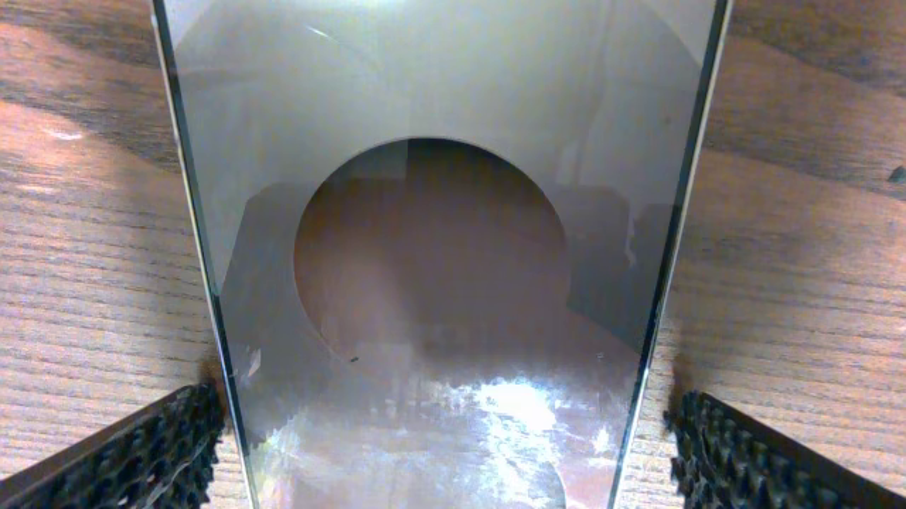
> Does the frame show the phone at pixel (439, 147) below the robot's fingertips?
no
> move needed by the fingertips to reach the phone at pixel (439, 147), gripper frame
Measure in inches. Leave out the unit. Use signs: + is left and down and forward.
(0.1, -2.2, -0.1)
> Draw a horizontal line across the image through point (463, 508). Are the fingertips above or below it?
above
